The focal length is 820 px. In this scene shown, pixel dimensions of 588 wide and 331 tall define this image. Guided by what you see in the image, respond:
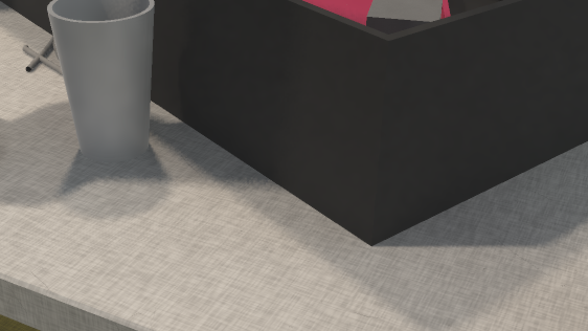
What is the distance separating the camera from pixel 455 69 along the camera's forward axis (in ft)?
1.44

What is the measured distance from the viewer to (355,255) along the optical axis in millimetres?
446

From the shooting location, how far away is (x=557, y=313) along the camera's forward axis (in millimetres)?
408

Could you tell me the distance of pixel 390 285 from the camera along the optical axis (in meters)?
0.42

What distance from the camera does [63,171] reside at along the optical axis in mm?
517

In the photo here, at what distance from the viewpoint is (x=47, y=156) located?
533mm

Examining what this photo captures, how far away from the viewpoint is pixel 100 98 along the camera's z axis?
500 mm
